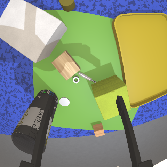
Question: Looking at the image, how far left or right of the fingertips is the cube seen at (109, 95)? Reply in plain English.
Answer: Measured sideways from the fingers, the position of the cube seen at (109, 95) is 4.0 cm to the right.

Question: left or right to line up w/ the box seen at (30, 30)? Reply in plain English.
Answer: Measured against the claw, the box seen at (30, 30) lies left.

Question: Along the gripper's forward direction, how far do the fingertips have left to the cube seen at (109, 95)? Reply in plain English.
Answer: The axial distance from the jaws to the cube seen at (109, 95) is 1.6 cm.

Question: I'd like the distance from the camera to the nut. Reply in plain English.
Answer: The nut lies at roughly 20.8 cm from the camera.

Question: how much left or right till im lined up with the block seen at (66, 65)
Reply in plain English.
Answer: Measured left/right from the fingertips, the block seen at (66, 65) sits 3.5 cm to the left.

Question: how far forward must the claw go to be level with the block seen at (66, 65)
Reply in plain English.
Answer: The approach depth from the fingertips to the block seen at (66, 65) is about 6.2 cm.

